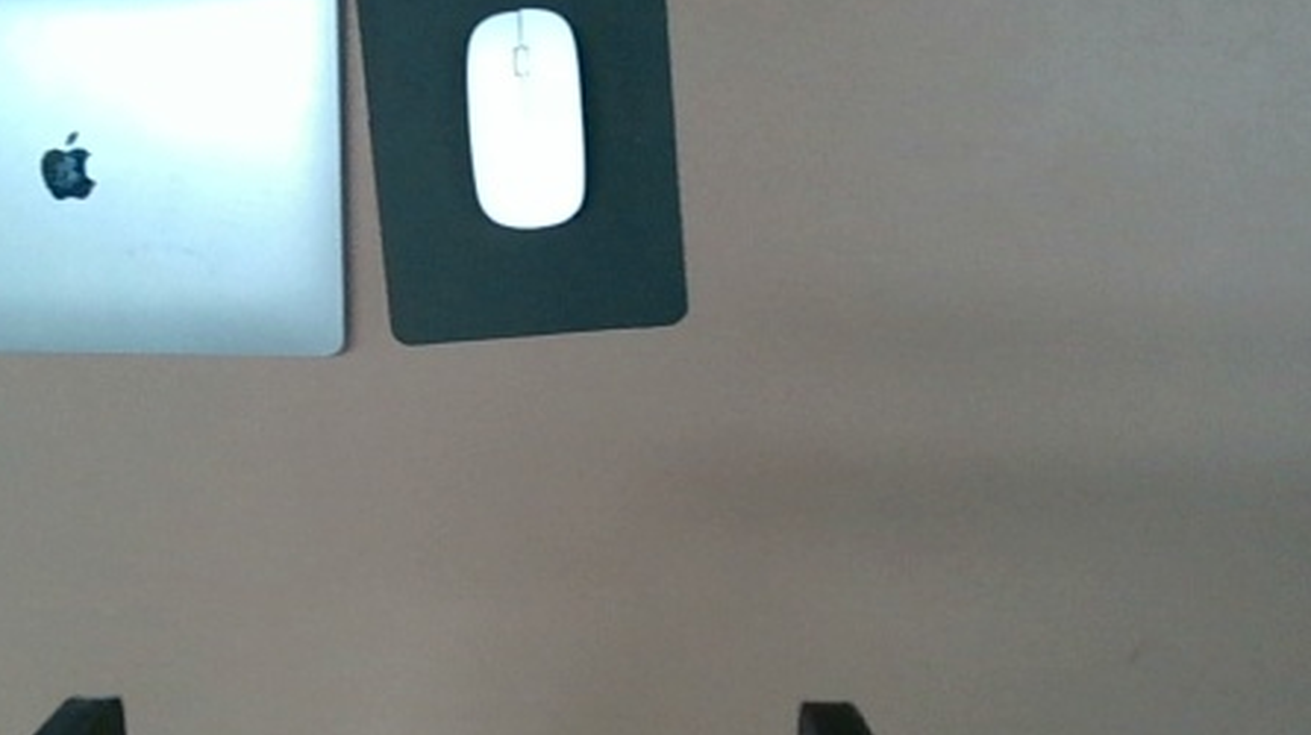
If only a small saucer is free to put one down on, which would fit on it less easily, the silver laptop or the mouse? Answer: The silver laptop
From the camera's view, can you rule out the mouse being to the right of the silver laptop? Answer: No
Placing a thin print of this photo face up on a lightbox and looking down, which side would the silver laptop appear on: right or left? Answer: Left
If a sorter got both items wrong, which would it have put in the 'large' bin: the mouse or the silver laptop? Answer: The mouse
